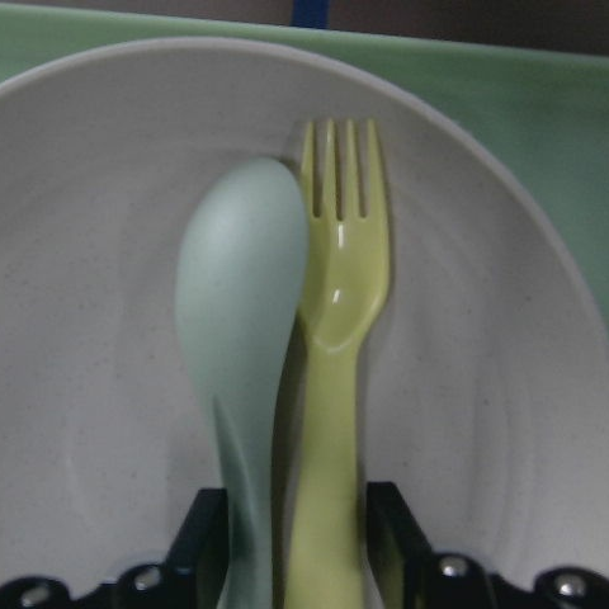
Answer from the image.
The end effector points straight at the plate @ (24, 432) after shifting 75 mm to the left and 22 mm up.
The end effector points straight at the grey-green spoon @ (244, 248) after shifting 14 mm to the left and 73 mm up.
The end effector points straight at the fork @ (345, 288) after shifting 13 mm to the right and 63 mm up.
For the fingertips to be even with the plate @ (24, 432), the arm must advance 5 mm.
